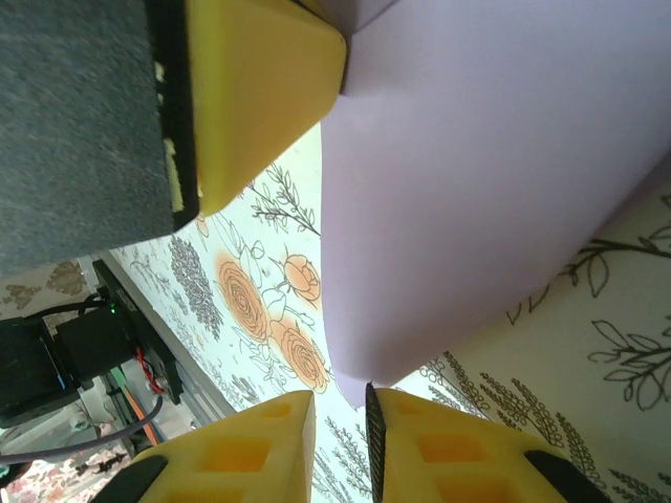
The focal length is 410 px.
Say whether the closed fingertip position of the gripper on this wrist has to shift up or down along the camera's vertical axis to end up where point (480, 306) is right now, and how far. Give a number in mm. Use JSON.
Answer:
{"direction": "up", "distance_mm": 25}

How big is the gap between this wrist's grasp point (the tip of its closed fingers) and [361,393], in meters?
0.034

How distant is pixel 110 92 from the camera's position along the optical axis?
4.6 cm

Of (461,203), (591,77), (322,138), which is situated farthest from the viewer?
(322,138)

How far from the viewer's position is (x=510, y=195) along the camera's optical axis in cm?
6.7

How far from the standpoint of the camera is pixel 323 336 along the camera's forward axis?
13.5cm

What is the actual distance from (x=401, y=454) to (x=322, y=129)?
2.72 inches

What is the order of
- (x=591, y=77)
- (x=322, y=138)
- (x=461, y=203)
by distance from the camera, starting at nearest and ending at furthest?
(x=591, y=77)
(x=461, y=203)
(x=322, y=138)

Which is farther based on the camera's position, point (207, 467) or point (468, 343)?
point (468, 343)

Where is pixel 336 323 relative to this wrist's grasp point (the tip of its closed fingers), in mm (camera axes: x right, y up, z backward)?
(-2, 14, -27)

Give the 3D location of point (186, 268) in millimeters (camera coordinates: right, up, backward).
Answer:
(-84, -10, -225)

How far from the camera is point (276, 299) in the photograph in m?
0.151

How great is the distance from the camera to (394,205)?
0.283ft

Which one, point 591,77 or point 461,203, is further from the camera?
point 461,203

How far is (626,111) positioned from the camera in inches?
2.01

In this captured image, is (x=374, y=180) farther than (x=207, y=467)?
Yes

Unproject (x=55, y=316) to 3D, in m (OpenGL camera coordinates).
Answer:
(-0.275, -0.064, -0.393)

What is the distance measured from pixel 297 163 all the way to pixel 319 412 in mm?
101

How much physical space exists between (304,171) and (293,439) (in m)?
0.066

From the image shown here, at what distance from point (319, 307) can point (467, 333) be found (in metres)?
0.055

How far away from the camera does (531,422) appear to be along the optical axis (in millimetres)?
82

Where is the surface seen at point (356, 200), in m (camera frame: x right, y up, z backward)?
(0.004, 0.012, -0.094)

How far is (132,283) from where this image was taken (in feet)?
1.277

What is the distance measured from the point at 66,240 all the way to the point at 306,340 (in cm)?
10.0

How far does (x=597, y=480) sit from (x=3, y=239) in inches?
4.05

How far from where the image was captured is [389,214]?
8.8 cm

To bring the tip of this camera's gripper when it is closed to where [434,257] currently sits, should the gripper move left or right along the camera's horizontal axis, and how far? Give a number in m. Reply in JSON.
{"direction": "right", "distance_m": 0.018}
